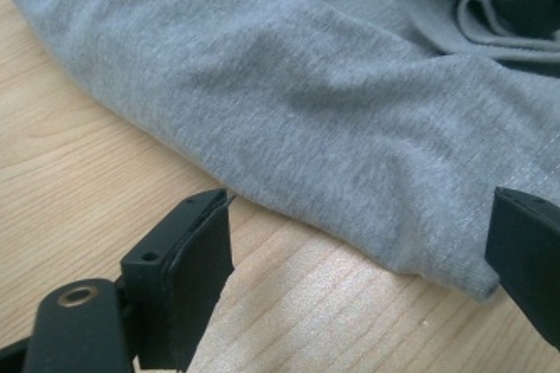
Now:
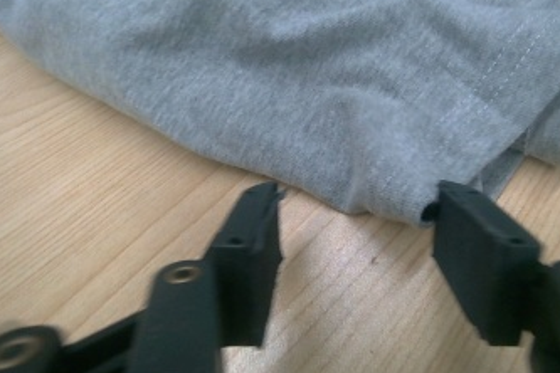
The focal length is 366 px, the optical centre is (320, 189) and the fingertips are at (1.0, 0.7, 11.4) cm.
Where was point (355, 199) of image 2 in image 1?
[406, 262]
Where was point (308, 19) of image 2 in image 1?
[365, 68]
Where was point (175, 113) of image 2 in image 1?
[224, 154]
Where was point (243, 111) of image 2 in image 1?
[293, 158]
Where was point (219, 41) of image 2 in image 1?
[273, 84]
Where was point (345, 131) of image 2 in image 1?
[395, 187]
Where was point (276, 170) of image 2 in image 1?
[324, 222]
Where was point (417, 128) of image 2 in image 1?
[473, 195]
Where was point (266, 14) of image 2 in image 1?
[325, 61]
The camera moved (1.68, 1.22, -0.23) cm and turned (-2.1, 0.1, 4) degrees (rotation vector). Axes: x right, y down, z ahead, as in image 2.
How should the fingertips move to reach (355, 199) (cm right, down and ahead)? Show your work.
Same point in image 1: (406, 262)
Lens distortion: small
With the camera's turn undone = (406, 262) rotated by (2.1, -0.1, -4) degrees = (409, 242)
Disparity in x = 409 - 355 = 54 px
Pixels from centre = 409 - 320 = 89 px
Depth = (focal length × move right - pixels from centre × move ahead) / disparity = (366 × 1.68 - 89 × (-0.23)) / 54 = (614.88 - (-20.47)) / 54 = 635.35 / 54 = 11.8 cm
Right of the camera = (x - centre x) × depth / focal length = (355 - 320) × 11.8 / 366 = 1.1 cm
Down from the camera = (y - centre y) × depth / focal length = (199 - 189) × 11.8 / 366 = 0.3 cm
From the fingertips = (right, down, depth) - fingertips = (1.1, 0.3, 11.8) - (1.0, 0.7, 11.4) = (0.1, -0.4, 0.4) cm
Would closing now pinch that exact spot? maybe
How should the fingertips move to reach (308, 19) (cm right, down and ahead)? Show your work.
Same point in image 1: (365, 68)
Lens distortion: small
With the camera's turn undone = (365, 68) rotated by (2.1, -0.1, -4) degrees = (356, 50)
Disparity in x = 356 - 308 = 48 px
Pixels from centre = 356 - 320 = 36 px
Depth = (focal length × move right - pixels from centre × move ahead) / disparity = (366 × 1.68 - 36 × (-0.23)) / 48 = (614.88 - (-8.28)) / 48 = 623.16 / 48 = 13.0 cm
Right of the camera = (x - centre x) × depth / focal length = (308 - 320) × 13.0 / 366 = -0.4 cm
Down from the camera = (y - centre y) × depth / focal length = (19 - 189) × 13.0 / 366 = -6.0 cm
From the fingertips = (right, down, depth) - fingertips = (-0.4, -6.0, 13.0) - (1.0, 0.7, 11.4) = (-1.4, -6.7, 1.6) cm
Would closing now pinch that exact spot? no
